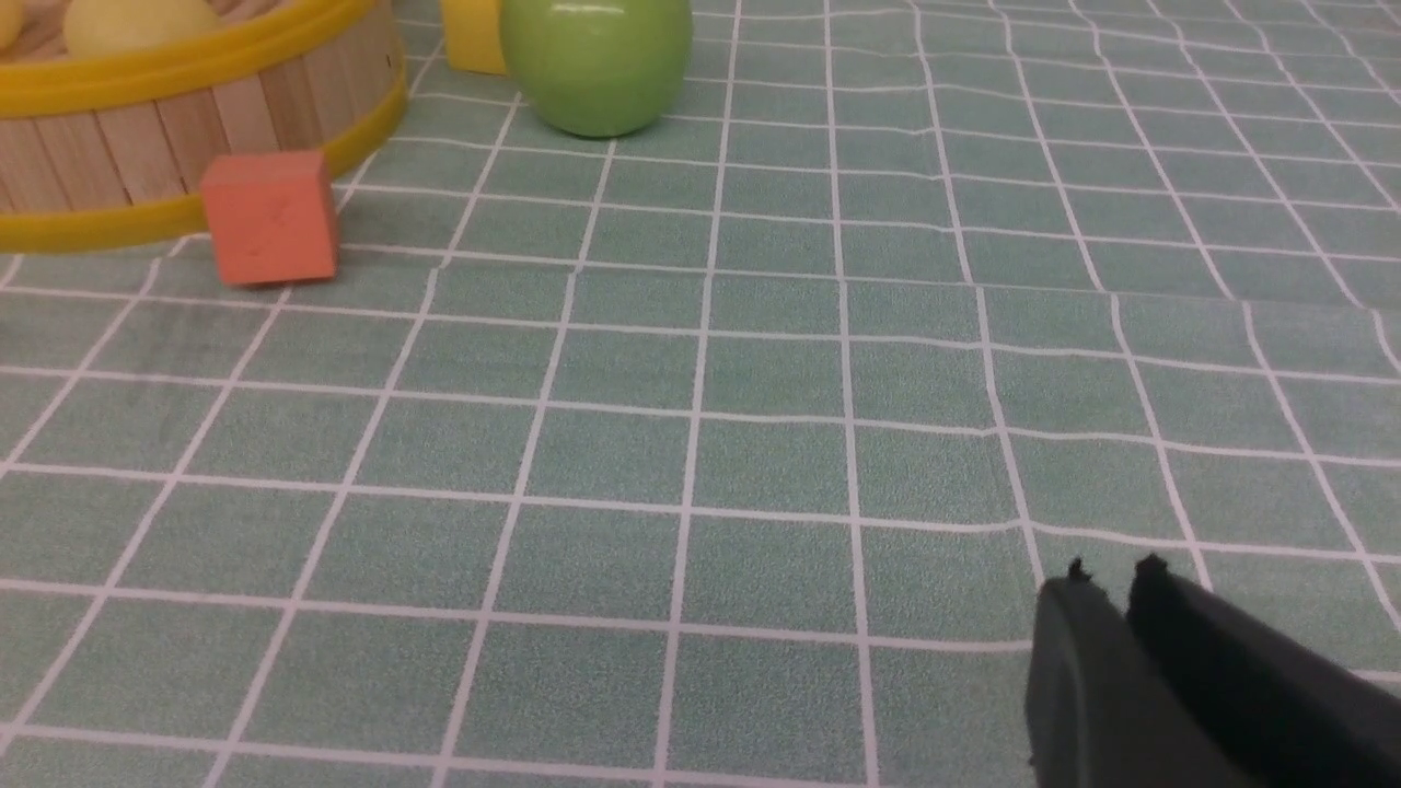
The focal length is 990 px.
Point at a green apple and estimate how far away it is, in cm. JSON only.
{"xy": [595, 53], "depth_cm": 40.7}
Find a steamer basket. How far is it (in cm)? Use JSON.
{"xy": [285, 83], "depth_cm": 37.7}
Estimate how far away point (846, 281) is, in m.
0.359
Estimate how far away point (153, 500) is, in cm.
28.5
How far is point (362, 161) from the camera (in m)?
0.423
